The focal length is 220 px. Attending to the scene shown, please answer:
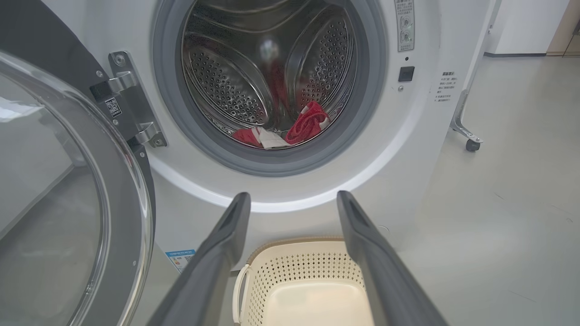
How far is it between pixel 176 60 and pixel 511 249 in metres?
0.836

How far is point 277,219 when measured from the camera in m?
0.432

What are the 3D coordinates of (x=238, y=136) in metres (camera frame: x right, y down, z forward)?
(-0.099, -0.046, 0.438)

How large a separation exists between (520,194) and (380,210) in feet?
2.069

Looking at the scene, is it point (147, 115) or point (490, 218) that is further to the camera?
point (490, 218)

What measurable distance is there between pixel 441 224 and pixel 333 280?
0.367m

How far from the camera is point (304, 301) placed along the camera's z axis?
0.471 meters

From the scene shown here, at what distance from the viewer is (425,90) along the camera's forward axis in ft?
1.040

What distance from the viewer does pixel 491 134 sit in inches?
40.54

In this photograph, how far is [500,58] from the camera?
2405 mm

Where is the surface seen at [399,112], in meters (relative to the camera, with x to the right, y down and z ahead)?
(0.173, -0.074, 0.345)

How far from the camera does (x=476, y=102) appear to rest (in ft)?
4.420

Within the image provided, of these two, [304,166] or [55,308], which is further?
[304,166]

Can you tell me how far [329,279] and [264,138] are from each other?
34.0cm

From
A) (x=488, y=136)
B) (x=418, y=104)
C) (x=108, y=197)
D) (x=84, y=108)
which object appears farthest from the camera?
(x=488, y=136)

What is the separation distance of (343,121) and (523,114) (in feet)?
4.876

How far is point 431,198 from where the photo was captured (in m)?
0.708

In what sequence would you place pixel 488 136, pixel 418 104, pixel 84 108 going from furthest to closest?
pixel 488 136
pixel 418 104
pixel 84 108

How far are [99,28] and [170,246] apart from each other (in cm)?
38.4

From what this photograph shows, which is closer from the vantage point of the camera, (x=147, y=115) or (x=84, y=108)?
(x=84, y=108)

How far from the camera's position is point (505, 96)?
1.419 meters

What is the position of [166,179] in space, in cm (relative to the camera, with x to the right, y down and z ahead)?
(-19.3, 3.2, 35.4)

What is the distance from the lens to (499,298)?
0.450 metres
